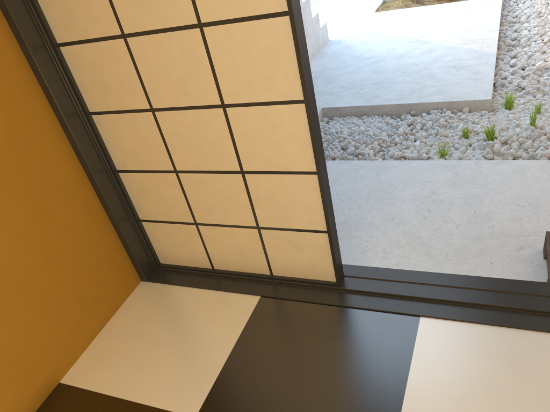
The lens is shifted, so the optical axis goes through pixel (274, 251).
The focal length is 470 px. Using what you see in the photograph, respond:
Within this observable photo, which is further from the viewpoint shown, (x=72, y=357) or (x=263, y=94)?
(x=72, y=357)

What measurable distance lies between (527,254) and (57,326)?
2.00 meters

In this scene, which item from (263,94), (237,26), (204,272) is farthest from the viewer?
(204,272)

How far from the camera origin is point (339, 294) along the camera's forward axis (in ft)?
6.35

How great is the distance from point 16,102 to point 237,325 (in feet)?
3.73

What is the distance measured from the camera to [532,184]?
2.46 metres

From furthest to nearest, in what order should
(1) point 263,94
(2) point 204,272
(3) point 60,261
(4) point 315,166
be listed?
(2) point 204,272 → (3) point 60,261 → (4) point 315,166 → (1) point 263,94

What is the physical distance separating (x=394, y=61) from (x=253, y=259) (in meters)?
2.88

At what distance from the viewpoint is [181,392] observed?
1725 millimetres

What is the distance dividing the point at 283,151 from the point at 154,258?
0.97m

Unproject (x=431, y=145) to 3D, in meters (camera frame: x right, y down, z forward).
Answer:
(1.01, -0.68, 3.04)

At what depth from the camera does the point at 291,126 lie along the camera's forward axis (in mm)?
1569

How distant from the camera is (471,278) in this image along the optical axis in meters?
1.85

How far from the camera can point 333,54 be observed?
15.1ft

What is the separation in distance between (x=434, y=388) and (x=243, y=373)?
661 millimetres

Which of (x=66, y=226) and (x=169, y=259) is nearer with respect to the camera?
(x=66, y=226)

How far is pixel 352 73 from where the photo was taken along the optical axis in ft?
13.5

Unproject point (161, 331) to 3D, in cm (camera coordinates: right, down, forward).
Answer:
(-48, 34, 199)

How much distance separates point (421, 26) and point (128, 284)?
409cm

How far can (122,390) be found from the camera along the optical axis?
1789 millimetres

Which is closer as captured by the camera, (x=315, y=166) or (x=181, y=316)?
(x=315, y=166)

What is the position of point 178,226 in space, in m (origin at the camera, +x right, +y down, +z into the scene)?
(-0.43, -0.11, 2.10)

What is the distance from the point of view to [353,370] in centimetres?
164
